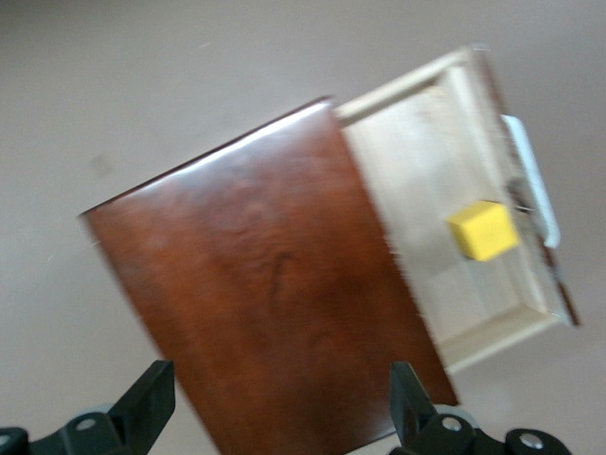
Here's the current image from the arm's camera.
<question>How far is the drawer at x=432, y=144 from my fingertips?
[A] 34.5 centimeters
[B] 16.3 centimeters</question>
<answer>A</answer>
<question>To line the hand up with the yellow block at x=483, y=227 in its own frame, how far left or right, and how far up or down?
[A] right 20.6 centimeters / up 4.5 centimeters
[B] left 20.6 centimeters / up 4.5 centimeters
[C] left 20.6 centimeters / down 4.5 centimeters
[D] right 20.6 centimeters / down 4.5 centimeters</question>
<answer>A</answer>
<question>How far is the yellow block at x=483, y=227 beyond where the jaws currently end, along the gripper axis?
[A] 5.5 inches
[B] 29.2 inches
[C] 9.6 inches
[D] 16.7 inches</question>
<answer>C</answer>
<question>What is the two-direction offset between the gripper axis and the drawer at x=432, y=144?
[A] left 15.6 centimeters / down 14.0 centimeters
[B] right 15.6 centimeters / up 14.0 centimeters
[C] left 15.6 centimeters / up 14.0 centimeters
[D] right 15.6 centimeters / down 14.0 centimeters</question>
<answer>B</answer>
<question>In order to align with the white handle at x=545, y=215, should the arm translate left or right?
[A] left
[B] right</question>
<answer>B</answer>
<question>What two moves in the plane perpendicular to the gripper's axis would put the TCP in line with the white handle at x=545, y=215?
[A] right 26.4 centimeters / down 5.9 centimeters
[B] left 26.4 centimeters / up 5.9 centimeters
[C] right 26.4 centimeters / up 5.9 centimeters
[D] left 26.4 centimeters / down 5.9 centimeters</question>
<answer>C</answer>
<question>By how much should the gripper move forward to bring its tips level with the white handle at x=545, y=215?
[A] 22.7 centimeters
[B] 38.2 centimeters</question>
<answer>A</answer>
